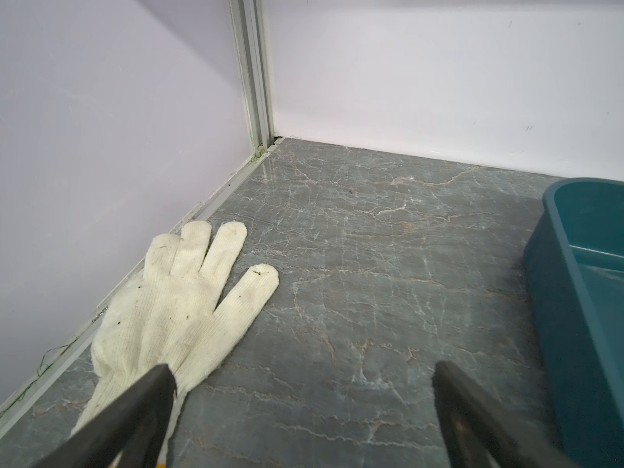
<question>From the camera's point of view, is pixel column 541, row 419 or pixel column 409, row 169 farther away?</question>
<answer>pixel column 409, row 169</answer>
<question>Is it the case that pixel column 22, row 130 is closer to the camera than pixel column 101, row 157?</question>
<answer>Yes</answer>
<question>Which is further into the scene, pixel column 575, row 127 or pixel column 137, row 44?</question>
<answer>pixel column 575, row 127</answer>
<question>Could you work out the distance between pixel column 541, row 419 and pixel column 409, row 169? Measure in inches. Roughly is fine. Just the number.</question>
<answer>11</answer>
